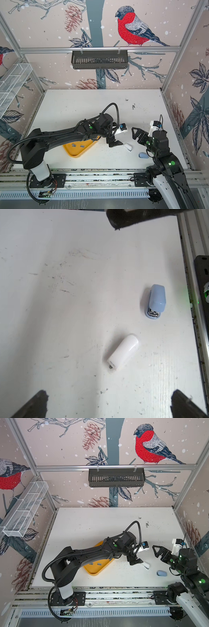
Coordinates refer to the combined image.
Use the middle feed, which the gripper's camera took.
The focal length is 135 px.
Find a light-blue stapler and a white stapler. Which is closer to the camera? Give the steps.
Light-blue stapler: at (156, 301), depth ≈ 22.9 cm
White stapler: at (123, 352), depth ≈ 20.3 cm
Depths: 20.3 < 22.9
Closer to the camera: white stapler
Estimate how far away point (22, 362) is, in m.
0.229
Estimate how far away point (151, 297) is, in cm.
24.4
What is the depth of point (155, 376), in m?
0.221
